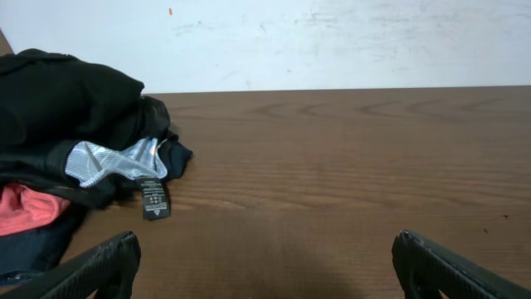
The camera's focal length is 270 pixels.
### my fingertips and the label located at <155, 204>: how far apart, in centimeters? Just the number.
24.2

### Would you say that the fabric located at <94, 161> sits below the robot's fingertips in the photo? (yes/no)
No

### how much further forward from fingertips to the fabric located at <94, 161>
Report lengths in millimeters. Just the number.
174

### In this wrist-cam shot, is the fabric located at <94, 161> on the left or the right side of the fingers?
left

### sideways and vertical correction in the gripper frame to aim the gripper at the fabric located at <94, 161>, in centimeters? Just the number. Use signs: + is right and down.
[-18.0, 6.2]

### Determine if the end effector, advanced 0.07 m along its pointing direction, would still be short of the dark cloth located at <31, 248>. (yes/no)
Yes

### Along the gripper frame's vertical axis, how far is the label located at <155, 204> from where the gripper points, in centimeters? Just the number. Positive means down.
11.5

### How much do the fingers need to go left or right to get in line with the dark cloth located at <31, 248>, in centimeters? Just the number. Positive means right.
-22.0

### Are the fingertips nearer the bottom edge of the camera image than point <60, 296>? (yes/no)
No

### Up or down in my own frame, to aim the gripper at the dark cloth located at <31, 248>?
down

